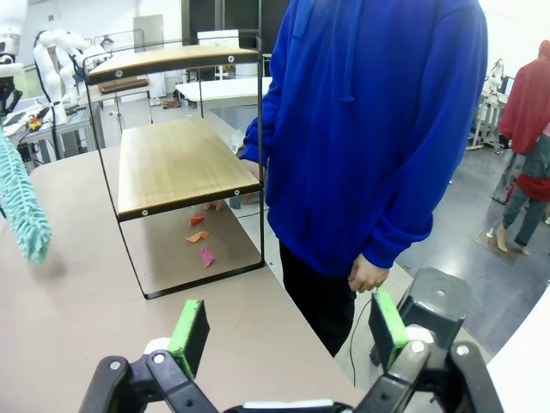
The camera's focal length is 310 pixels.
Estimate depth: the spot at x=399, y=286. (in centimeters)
160.2
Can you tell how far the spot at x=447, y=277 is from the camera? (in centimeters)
111.4
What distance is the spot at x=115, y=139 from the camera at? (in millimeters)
3046
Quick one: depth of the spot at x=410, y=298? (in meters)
1.034
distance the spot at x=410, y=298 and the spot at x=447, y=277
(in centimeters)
22.8
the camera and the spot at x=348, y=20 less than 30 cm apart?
no
